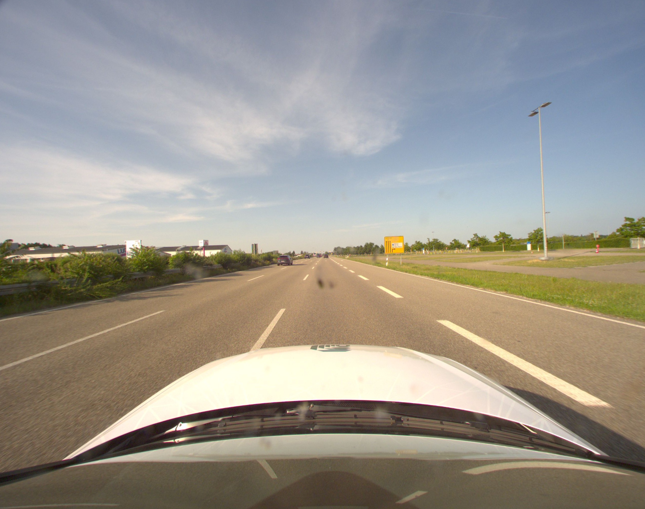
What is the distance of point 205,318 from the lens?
605 cm

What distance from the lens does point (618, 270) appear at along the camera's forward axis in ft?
62.6

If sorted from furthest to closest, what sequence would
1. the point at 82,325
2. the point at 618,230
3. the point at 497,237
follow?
the point at 497,237
the point at 618,230
the point at 82,325

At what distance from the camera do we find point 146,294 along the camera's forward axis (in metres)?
10.2

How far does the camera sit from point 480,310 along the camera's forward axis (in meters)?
6.28

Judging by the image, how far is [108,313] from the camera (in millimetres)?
6898

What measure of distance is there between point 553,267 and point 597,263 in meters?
5.56

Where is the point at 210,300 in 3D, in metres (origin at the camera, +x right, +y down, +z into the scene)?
(-4.07, 1.64, 8.46)

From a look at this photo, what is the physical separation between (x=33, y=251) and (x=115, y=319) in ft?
296

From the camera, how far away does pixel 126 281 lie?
1181cm

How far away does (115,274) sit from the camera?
11408 mm

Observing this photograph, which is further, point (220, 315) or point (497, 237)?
point (497, 237)

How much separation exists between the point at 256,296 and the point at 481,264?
35.6 meters

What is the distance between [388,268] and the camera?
24.0 metres

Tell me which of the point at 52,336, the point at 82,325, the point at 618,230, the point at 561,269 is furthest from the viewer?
the point at 618,230

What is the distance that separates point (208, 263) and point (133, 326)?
16470 millimetres

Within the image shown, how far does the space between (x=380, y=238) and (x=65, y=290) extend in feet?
91.8

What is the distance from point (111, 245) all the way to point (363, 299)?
3341 inches

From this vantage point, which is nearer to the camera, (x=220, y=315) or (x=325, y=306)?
(x=220, y=315)

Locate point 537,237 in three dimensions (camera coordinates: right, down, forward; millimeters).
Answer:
(50666, -3669, 58139)

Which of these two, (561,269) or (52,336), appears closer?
(52,336)

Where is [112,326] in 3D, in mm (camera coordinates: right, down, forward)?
(-4832, 1641, 5431)

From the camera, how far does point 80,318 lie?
6.34 meters
